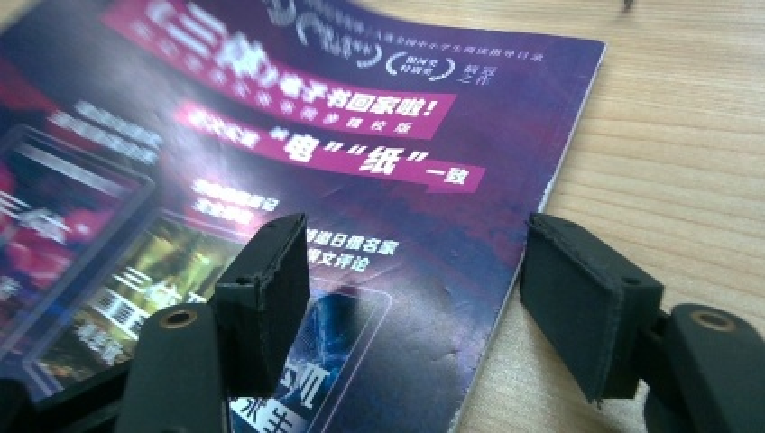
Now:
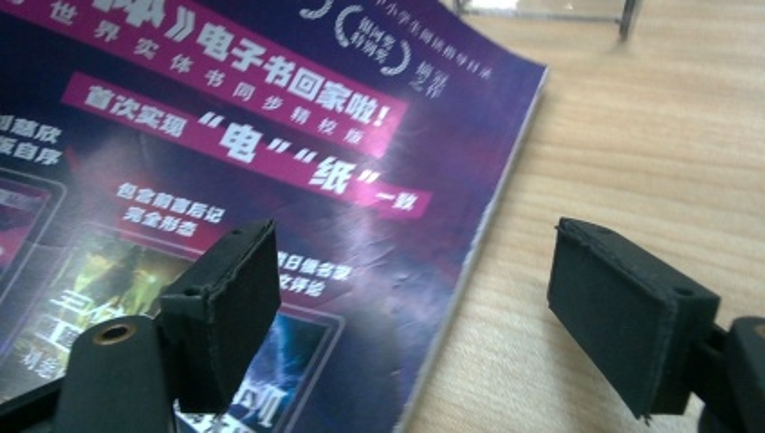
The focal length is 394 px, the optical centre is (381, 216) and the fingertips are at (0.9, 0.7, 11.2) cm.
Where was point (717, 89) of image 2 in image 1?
[726, 56]
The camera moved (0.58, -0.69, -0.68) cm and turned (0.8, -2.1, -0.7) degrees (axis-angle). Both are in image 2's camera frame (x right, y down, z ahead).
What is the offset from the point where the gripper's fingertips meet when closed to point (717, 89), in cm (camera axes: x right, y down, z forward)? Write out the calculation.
Match in image 1: (726, 56)
Lens distortion: small
With the camera's turn undone = (726, 56) rotated by (-0.8, 2.1, 0.7) degrees = (752, 62)
Parallax in x = 752 − 717 = 35 px
Pixels from centre = 752 − 381 = 371 px
Depth = (focal length × move right − pixels from centre × move ahead) / parallax = (394 × 0.58 − 371 × (-0.68)) / 35 = (228.52 − (-252.28)) / 35 = 480.8 / 35 = 13.7 cm
Right of the camera = (x − centre x) × depth / focal length = (717 − 381) × 13.7 / 394 = 11.7 cm
Down from the camera = (y − centre y) × depth / focal length = (89 − 216) × 13.7 / 394 = -4.4 cm
Offset = (right, down, depth) − fingertips = (11.7, -4.4, 13.7) − (0.9, 0.7, 11.2) = (10.8, -5.1, 2.5) cm
Between the fingers? no
